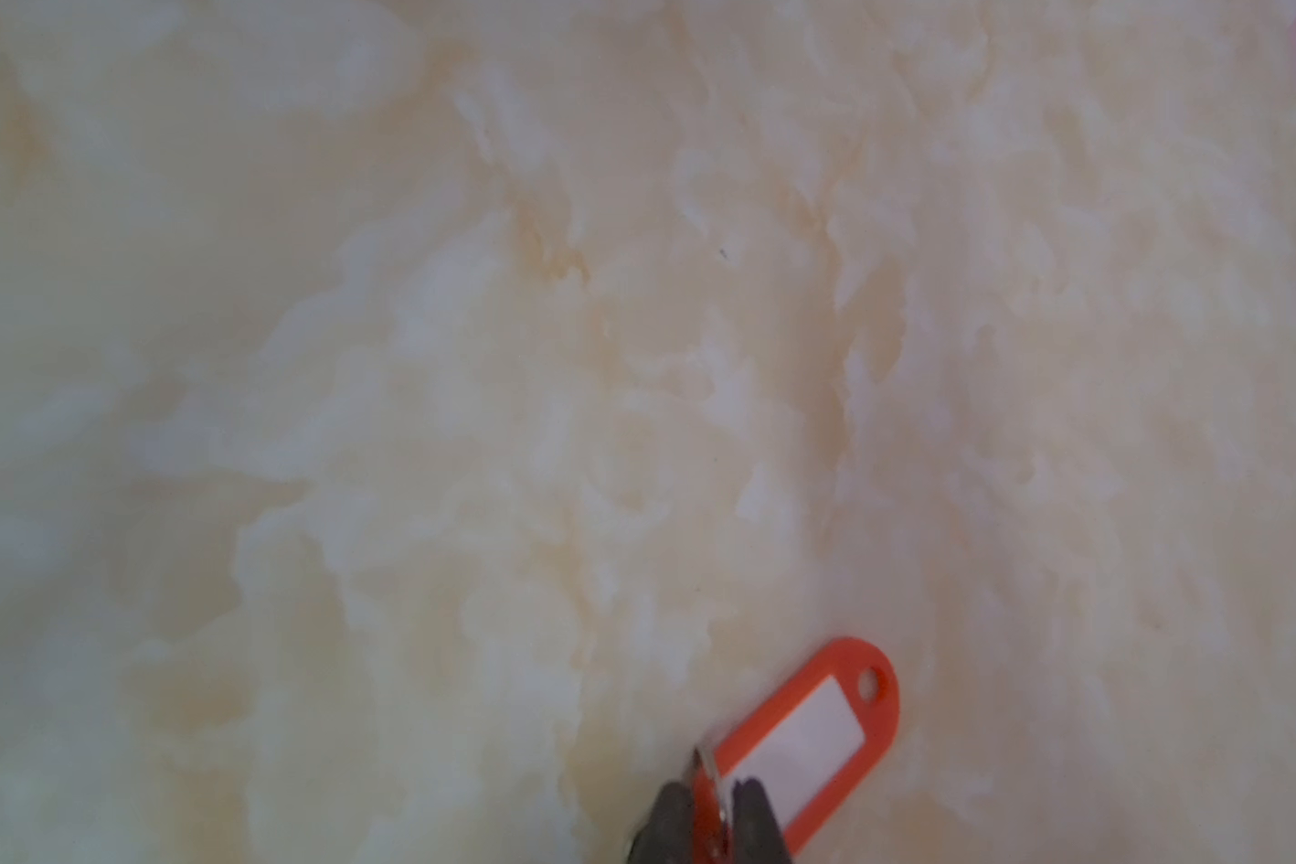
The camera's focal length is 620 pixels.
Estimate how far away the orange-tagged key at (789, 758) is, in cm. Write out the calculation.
True size ≈ 2.2 cm
Edges: (752, 714), (833, 810)
Size in pixels = √((833 − 752)² + (810 − 714)²) = 126 px
Depth = focal length × true size ÷ size in pixels = 620 × 2.2 ÷ 126 = 10.8 cm
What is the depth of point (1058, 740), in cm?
13.5
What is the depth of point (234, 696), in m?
0.084
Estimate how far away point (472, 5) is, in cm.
11.5
